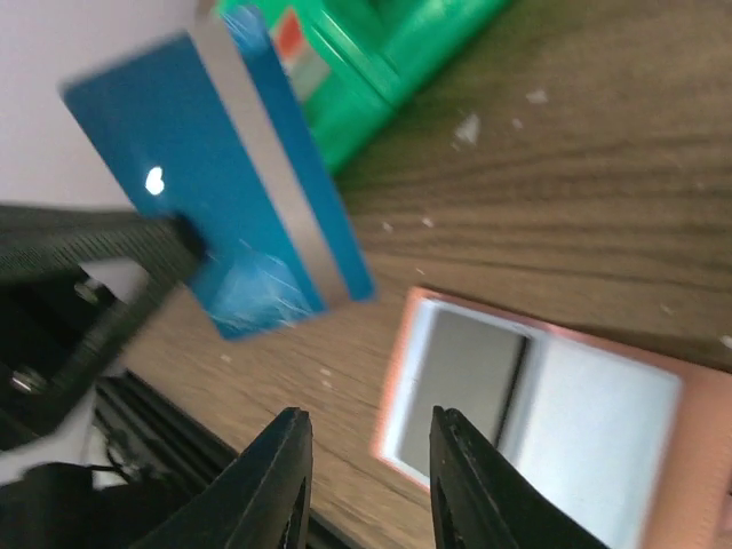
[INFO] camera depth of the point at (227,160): 11.8 centimetres
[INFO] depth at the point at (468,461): 7.0 centimetres
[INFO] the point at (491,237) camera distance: 24.1 centimetres
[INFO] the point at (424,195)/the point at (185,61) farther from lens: the point at (424,195)
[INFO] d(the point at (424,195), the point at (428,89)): 7.3 centimetres
